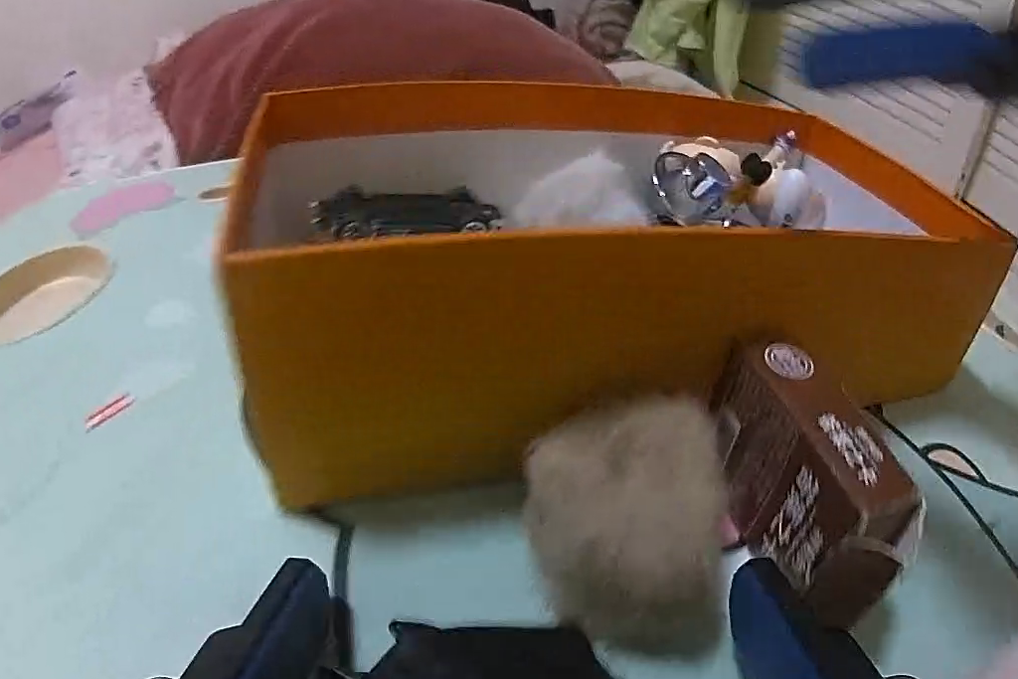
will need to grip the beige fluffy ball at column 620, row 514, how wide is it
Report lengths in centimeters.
4.3cm
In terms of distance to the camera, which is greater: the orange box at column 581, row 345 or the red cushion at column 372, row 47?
The red cushion
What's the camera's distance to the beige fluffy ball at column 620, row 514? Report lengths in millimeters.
121mm
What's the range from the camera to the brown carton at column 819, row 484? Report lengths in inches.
4.7in
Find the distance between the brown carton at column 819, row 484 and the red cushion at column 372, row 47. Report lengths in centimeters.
36.1cm
